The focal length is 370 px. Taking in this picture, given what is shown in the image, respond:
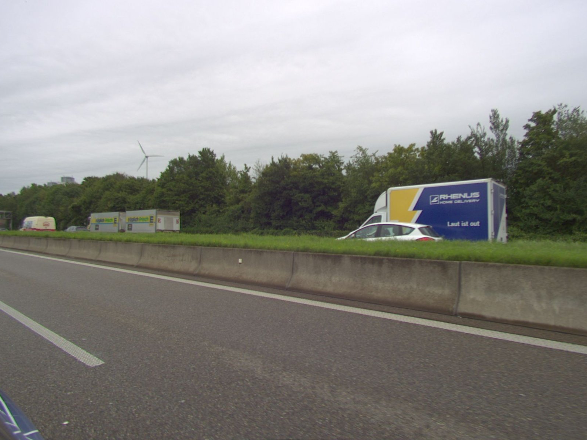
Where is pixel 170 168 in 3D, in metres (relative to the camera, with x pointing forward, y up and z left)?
(72.61, 9.93, 24.45)

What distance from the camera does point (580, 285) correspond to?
4823 millimetres

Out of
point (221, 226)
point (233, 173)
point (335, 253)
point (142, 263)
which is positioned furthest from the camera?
point (233, 173)

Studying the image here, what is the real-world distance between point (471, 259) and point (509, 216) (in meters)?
8.33

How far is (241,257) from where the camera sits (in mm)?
9135

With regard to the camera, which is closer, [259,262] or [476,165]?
[259,262]

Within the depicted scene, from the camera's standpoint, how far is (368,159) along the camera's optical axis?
139 ft

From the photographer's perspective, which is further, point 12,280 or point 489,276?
point 12,280

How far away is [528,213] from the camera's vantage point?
12401 mm

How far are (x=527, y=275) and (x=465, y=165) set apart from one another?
32.8 m

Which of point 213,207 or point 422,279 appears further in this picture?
point 213,207

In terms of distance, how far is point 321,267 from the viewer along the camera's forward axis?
7519 millimetres

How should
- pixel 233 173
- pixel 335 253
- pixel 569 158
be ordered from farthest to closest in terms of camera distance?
1. pixel 233 173
2. pixel 569 158
3. pixel 335 253

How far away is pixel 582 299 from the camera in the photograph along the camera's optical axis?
4.76 metres

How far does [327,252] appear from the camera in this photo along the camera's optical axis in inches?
299

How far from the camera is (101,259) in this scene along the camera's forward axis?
1455 centimetres

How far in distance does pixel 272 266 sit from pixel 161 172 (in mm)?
71957

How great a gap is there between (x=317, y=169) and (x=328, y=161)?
192 cm

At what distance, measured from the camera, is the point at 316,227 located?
46.8m

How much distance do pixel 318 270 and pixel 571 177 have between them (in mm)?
32510

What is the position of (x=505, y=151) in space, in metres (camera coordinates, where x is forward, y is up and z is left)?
(32.86, 5.91, -18.90)

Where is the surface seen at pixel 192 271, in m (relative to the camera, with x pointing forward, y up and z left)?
(10.30, -1.41, 2.85)

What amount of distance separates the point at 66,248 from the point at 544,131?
124 ft
